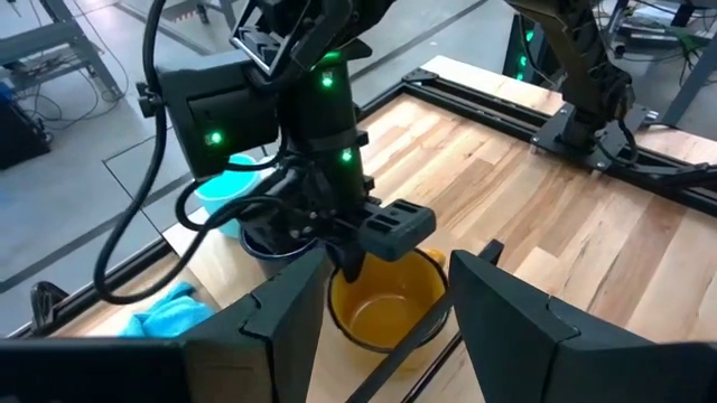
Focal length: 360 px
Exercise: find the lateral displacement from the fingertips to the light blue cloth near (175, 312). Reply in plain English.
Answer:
Taken left-right from the claw, the light blue cloth near (175, 312) is located 23.9 cm to the left.
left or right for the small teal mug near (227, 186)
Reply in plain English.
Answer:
In the photo, the small teal mug near (227, 186) is found to the left of the gripper.
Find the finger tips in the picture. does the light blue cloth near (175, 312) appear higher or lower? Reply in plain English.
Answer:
The light blue cloth near (175, 312) is lower in the picture.
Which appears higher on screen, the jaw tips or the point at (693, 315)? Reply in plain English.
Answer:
The jaw tips are higher in the photo.
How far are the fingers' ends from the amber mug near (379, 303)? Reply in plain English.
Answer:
From the fingertips, the distance to the amber mug near (379, 303) comes to 32.6 cm.
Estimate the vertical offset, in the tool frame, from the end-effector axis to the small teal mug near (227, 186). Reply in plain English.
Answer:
For the arm to point straight at the small teal mug near (227, 186), its up/down shift in the gripper's frame is 9.4 cm down.
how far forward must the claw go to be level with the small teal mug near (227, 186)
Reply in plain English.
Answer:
The forward distance from the fingertips along the gripper's axis to the small teal mug near (227, 186) is 38.7 cm.
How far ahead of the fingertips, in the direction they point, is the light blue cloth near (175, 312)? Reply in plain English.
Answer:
The approach depth from the fingertips to the light blue cloth near (175, 312) is about 27.2 cm.
